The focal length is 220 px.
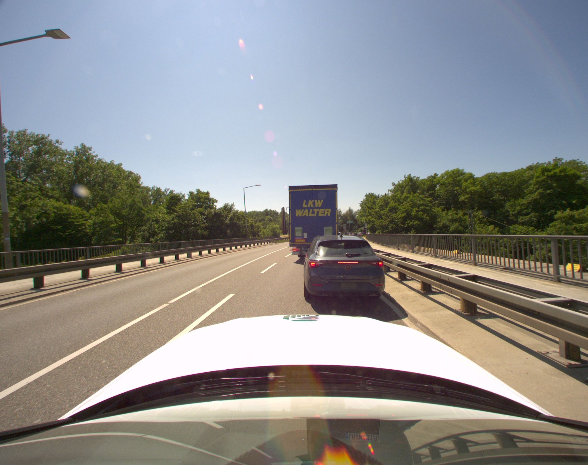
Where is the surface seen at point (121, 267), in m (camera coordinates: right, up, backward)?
(-7.22, -1.47, -9.00)

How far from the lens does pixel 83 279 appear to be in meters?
7.57

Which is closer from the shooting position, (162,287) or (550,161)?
(162,287)

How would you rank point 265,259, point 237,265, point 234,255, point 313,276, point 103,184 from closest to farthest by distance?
1. point 313,276
2. point 237,265
3. point 265,259
4. point 234,255
5. point 103,184

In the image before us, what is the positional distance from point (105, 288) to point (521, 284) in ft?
35.0

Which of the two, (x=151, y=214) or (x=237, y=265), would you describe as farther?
(x=151, y=214)

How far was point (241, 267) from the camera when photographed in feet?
32.7

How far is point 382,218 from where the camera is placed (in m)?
50.4

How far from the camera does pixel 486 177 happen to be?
5830 centimetres

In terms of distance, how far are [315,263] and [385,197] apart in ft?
163

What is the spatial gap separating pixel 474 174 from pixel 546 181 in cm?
1278

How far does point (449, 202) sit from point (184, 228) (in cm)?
7124

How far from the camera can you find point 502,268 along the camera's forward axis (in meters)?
6.36

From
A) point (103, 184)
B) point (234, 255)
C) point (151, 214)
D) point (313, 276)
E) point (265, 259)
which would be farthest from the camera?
point (103, 184)

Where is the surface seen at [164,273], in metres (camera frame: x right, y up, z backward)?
(-5.44, -1.68, -8.96)

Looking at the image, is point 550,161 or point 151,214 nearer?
point 151,214

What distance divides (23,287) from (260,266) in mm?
7333

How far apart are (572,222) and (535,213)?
55.0ft

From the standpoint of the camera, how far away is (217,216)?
103ft

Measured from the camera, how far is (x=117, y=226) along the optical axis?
35847mm

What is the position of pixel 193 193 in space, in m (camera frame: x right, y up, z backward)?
(-16.07, 5.67, -33.86)

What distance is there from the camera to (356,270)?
423cm

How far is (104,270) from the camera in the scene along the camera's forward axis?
30.4 feet
